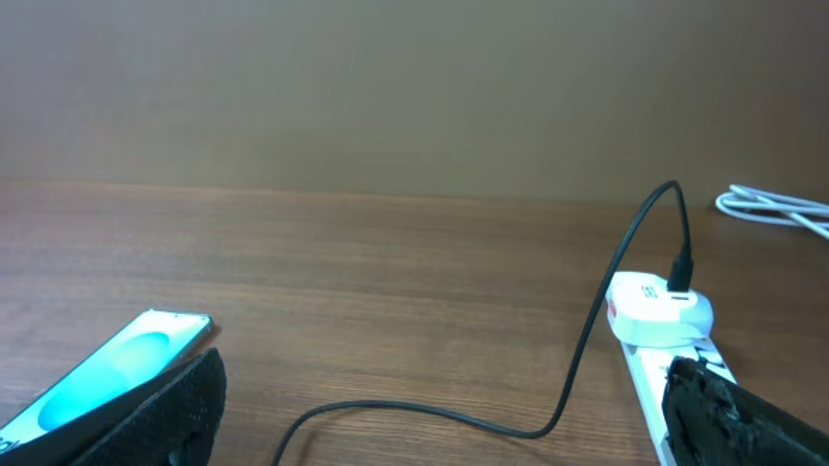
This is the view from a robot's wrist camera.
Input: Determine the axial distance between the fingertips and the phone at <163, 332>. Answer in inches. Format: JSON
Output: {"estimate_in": 8.7}
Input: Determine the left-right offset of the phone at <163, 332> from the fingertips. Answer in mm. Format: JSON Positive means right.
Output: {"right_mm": -230}
